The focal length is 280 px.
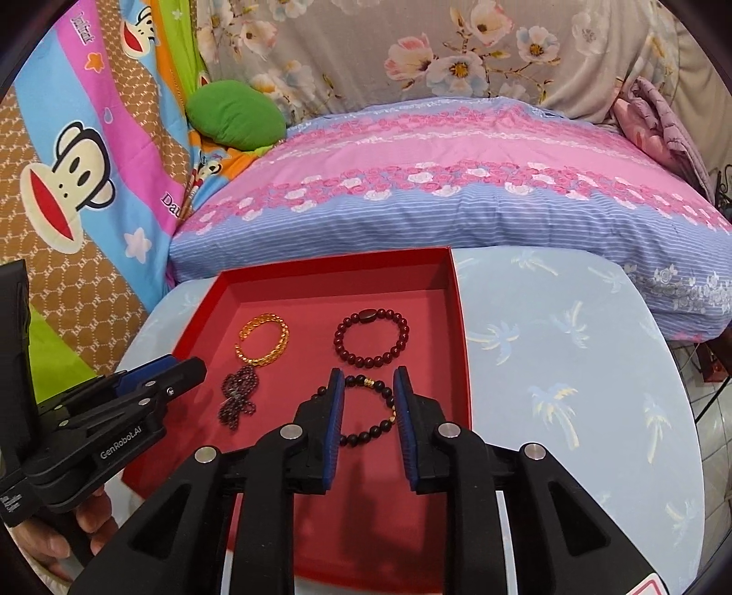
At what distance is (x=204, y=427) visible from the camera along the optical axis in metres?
0.20

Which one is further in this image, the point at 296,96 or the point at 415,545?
the point at 296,96

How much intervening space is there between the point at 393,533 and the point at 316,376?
0.446 feet

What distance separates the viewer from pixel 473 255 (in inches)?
11.34

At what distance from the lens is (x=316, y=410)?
92mm

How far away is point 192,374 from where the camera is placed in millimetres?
155

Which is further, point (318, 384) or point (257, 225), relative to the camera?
point (257, 225)

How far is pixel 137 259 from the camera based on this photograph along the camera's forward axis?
0.34 metres

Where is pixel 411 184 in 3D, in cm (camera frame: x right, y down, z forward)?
(6.1, -17.1, 36.3)

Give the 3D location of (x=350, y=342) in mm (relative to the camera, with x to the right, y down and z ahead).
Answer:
(-14, 29, 241)

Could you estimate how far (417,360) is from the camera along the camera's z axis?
0.22 m

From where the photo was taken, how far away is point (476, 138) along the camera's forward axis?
49.5 centimetres

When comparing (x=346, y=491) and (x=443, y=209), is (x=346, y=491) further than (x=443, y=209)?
No

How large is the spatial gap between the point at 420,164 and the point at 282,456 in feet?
1.51

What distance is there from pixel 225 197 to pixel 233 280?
0.34 m

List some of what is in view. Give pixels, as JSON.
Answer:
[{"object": "gold bangle", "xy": [263, 341]}, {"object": "dark red bead bracelet", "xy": [372, 338]}, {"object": "bunched purple bead strand", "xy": [238, 396]}, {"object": "red tray", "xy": [458, 330]}, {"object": "cartoon monkey blanket", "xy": [69, 174]}]

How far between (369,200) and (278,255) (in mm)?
151

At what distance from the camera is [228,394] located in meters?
0.22
